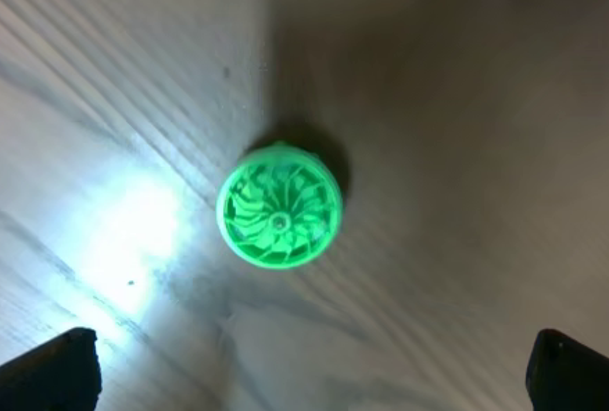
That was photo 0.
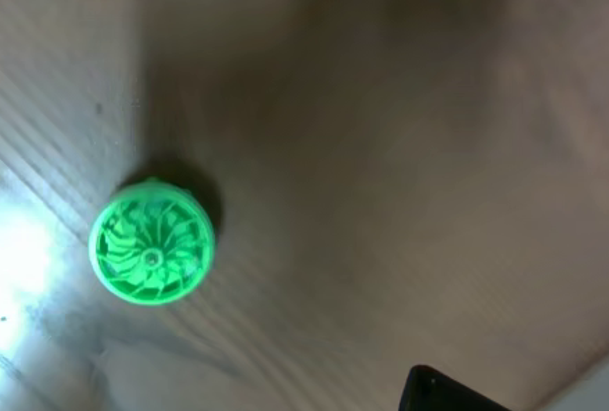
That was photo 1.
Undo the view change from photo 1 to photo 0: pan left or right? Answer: Right
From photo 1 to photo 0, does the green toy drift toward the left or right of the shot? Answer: Right
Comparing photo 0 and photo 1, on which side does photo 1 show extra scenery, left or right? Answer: Right
